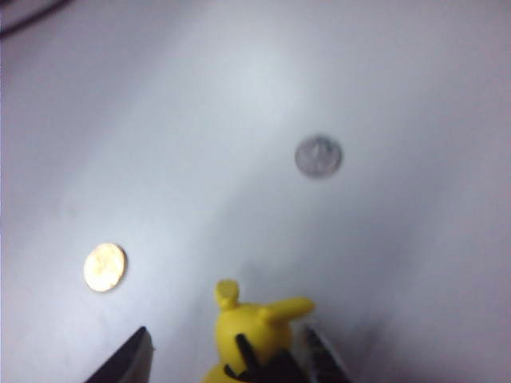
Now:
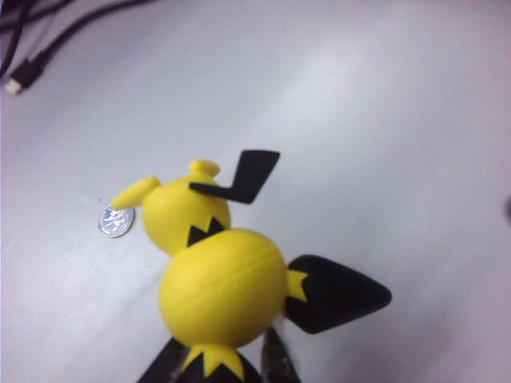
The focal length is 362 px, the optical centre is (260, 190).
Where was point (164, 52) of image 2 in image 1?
[38, 81]
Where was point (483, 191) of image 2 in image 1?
[280, 153]
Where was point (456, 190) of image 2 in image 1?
[259, 156]
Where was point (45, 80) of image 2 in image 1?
out of view
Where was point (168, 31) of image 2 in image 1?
[42, 63]
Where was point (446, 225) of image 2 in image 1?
[249, 187]
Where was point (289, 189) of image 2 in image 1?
[129, 180]
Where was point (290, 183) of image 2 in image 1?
[130, 175]
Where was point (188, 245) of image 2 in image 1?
moved
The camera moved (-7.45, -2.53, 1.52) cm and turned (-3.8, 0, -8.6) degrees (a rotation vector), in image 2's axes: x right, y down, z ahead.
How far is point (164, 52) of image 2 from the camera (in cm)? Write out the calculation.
In image 1: (38, 81)
Lens distortion: small
Corrected for the turn = (38, 81) rotated by (3.8, 0, 8.6) degrees = (53, 21)
Shift in x = 53 - 164 = -111 px
Pixels from centre = 53 - 260 = -207 px
Depth = (focal length * move right - pixels from centre * move ahead) / shift = (362 * (-7.45) - (-207) * 1.52) / (-111) = (-2696.9 - (-314.64)) / (-111) = -2382.26 / (-111) = 21.5 cm
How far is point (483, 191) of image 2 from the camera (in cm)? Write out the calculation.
In image 1: (280, 153)
Lens distortion: small
Corrected for the turn = (280, 153) rotated by (3.8, 0, 8.6) degrees = (287, 132)
Shift in x = 287 - 483 = -196 px
Pixels from centre = 287 - 260 = 27 px
Depth = (focal length * move right - pixels from centre * move ahead) / shift = (362 * (-7.45) - 27 * 1.52) / (-196) = (-2696.9 - 41.04) / (-196) = -2737.94 / (-196) = 14.0 cm
